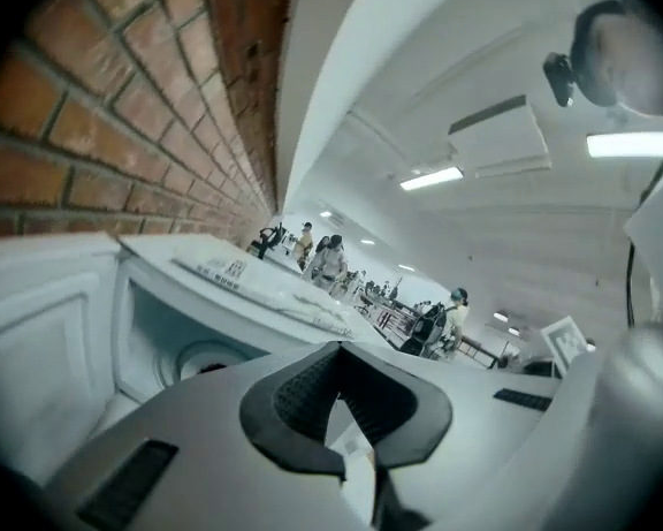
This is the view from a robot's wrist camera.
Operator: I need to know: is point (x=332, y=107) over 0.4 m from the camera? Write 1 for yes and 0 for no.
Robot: 1
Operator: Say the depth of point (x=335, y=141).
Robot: Point (x=335, y=141) sits about 2.35 m away.
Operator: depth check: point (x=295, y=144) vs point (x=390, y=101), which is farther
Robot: Point (x=390, y=101), I'd say.
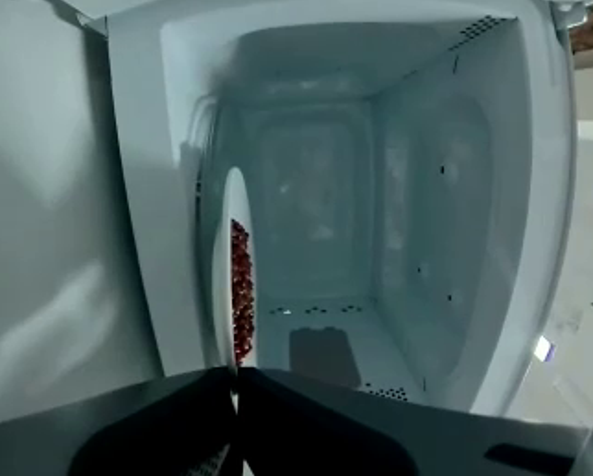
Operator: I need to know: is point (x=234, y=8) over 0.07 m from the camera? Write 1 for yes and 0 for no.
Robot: 1
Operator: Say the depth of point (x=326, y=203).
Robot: Point (x=326, y=203) sits about 0.38 m away.
